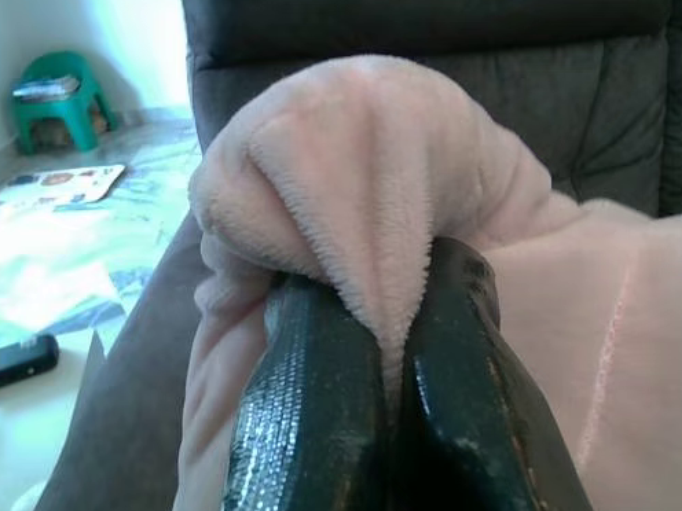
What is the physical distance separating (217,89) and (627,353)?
0.722 meters

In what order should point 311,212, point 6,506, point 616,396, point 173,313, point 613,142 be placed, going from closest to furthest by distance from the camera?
point 311,212
point 616,396
point 173,313
point 6,506
point 613,142

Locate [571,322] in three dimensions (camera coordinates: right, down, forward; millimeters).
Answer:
(43, 12, 105)

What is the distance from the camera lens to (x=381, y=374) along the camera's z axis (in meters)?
0.061

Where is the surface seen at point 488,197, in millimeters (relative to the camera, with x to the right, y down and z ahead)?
(29, -12, 109)

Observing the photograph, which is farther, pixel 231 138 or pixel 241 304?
pixel 241 304

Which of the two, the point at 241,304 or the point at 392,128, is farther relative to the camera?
the point at 241,304

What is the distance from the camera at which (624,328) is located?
103 millimetres

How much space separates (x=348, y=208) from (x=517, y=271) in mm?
55

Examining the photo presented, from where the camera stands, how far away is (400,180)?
0.243 ft

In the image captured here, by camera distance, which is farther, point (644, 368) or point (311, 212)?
point (644, 368)

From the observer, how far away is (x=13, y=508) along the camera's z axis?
0.631 metres

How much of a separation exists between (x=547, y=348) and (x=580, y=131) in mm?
771

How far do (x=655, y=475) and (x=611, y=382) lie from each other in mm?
15

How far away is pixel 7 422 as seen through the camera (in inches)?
29.56

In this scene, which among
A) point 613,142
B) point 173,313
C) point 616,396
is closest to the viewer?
point 616,396

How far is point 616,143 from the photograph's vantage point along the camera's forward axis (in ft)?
2.626

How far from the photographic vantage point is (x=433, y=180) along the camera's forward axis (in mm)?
83

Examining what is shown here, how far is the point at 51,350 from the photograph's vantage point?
0.844 m

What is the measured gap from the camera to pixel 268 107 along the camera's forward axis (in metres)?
0.079

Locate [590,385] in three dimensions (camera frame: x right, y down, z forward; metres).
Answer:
(0.042, 0.022, 0.096)

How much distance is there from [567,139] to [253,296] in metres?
0.773
